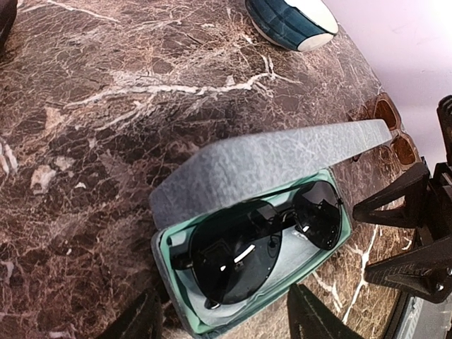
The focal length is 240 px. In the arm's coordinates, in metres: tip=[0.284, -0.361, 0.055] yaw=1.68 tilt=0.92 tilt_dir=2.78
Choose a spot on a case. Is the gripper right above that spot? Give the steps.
Case: at (234, 169)
Spot straight below the gripper: (200, 292)
Error right in the picture ≈ -0.023 m, after correcting for the viewing angle (in raw pixels, the point is right of the landing spot)
Error up in the picture ≈ 0.039 m
Picture right, in the arm's axes = (cos(yaw), sin(yaw)) = (cos(1.68), sin(1.68)) = (-0.109, 0.994)
Picture up, in the arm's axes = (-sin(yaw), cos(yaw)) = (-0.994, -0.109)
Move = error right × picture right + error up × picture up = -0.023 × (-0.109, 0.994) + 0.039 × (-0.994, -0.109) = (-0.036, -0.027) m
New position = tip + move = (0.284, -0.361) + (-0.036, -0.027) = (0.248, -0.388) m
Length of the move = √((-0.036)² + (-0.027)²) = 0.045 m
Lined up (within 0.02 m)? 0.045 ≥ 0.02, so no
